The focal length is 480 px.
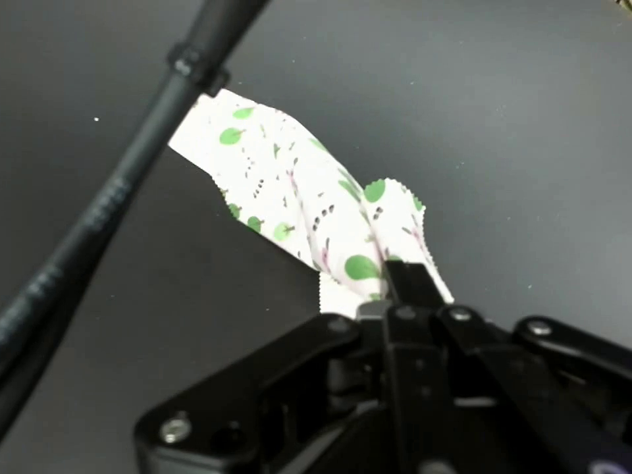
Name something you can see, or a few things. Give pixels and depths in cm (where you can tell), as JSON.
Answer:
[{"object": "cloth", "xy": [303, 198]}, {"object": "table", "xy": [521, 165], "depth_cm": 35.9}]

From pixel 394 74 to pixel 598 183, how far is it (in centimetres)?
17.3

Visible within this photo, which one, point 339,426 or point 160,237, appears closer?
point 339,426

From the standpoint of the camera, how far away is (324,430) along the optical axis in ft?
0.39

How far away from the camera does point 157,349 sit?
15.38 inches

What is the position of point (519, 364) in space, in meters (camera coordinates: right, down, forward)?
(0.042, 0.026, 0.099)

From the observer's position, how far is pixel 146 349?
391mm

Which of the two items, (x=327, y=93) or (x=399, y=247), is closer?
(x=399, y=247)

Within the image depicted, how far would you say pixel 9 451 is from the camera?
40.8cm

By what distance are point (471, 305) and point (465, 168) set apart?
0.11 m

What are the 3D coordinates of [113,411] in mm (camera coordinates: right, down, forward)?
(-168, 144, 401)

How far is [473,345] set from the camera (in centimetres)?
11.0

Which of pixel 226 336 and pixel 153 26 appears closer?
pixel 153 26

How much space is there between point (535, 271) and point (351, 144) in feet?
0.57

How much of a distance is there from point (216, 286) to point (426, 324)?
0.28 m

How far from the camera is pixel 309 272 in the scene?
1.233ft

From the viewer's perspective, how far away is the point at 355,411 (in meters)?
0.12

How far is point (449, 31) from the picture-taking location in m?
0.34
